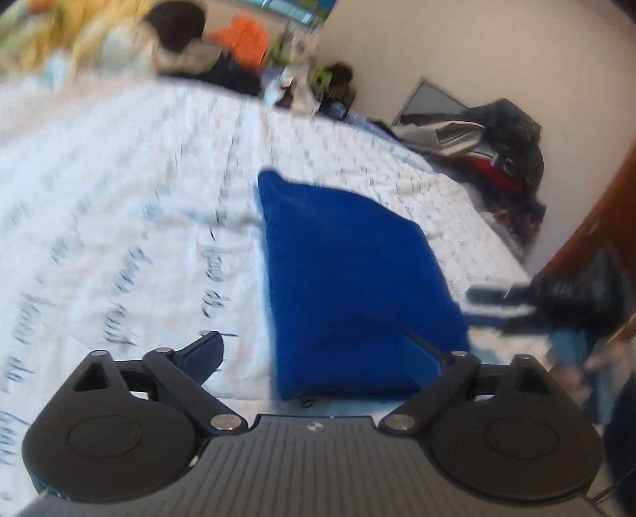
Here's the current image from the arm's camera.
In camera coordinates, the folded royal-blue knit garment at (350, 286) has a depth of 24 cm.
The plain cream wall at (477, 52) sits 161 cm from the camera.
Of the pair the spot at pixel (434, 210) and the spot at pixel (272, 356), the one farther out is the spot at pixel (434, 210).
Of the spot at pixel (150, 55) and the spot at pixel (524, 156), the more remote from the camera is the spot at pixel (524, 156).
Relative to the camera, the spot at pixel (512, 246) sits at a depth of 157 cm.
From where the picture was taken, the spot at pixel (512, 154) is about 140 cm away.
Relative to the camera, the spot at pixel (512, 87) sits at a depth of 152 cm.
